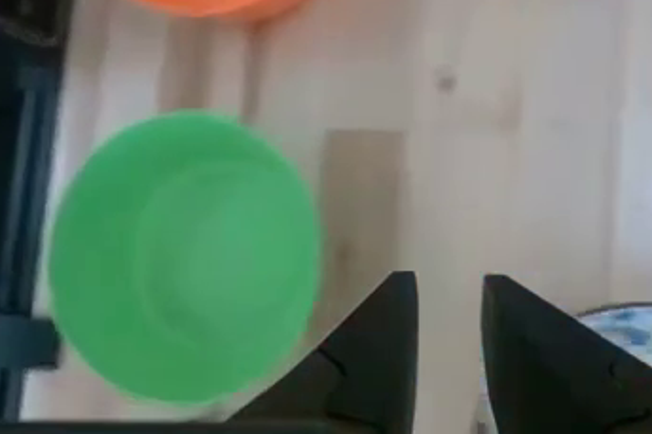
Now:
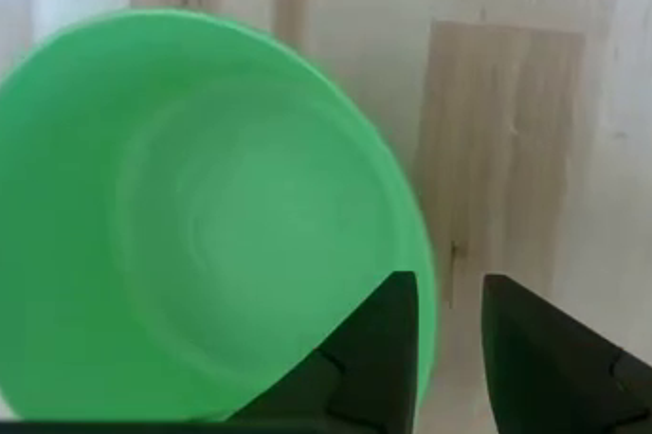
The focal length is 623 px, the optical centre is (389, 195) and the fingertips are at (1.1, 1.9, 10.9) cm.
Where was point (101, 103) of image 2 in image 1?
[138, 172]
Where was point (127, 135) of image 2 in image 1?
[148, 197]
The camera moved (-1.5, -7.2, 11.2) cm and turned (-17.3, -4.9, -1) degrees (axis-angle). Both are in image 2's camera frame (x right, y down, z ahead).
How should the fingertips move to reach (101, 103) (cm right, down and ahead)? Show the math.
In image 1: (138, 172)
Lens distortion: small
With the camera's turn undone = (138, 172) rotated by (17.3, 4.9, 1) degrees = (188, -25)
Shift in y = -25 − 103 = -128 px
Pixels from centre = -25 − 195 = -220 px
Depth = (focal length × move down − pixels from centre × move ahead) ÷ shift = (623 × (-7.2) − (-220) × 11.2) ÷ (-128) = (-4485.6 − (-2464)) ÷ (-128) = -2021.6 ÷ (-128) = 15.8 cm
Right of the camera = (x − centre x) × depth ÷ focal length = (101 − 389) × 15.8 ÷ 623 = -7.3 cm
Down from the camera = (y − centre y) × depth ÷ focal length = (103 − 195) × 15.8 ÷ 623 = -2.3 cm
Offset = (right, down, depth) − fingertips = (-7.3, -2.3, 15.8) − (1.1, 1.9, 10.9) = (-8.4, -4.2, 4.9) cm
Would closing now pinch that exact spot? no
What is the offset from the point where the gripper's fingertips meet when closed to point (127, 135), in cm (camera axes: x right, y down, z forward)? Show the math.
In image 1: (148, 197)
Lens distortion: small
With the camera's turn undone = (148, 197) rotated by (17.3, 4.9, 1) degrees = (200, 2)
Shift in y = 2 − 135 = -133 px
Pixels from centre = 2 − 195 = -193 px
Depth = (focal length × move down − pixels from centre × move ahead) ÷ shift = (623 × (-7.2) − (-193) × 11.2) ÷ (-133) = (-4485.6 − (-2161.6)) ÷ (-133) = -2324 ÷ (-133) = 17.5 cm
Right of the camera = (x − centre x) × depth ÷ focal length = (127 − 389) × 17.5 ÷ 623 = -7.4 cm
Down from the camera = (y − centre y) × depth ÷ focal length = (135 − 195) × 17.5 ÷ 623 = -1.7 cm
Offset = (right, down, depth) − fingertips = (-7.4, -1.7, 17.5) − (1.1, 1.9, 10.9) = (-8.5, -3.6, 6.6) cm
Would closing now pinch that exact spot? no
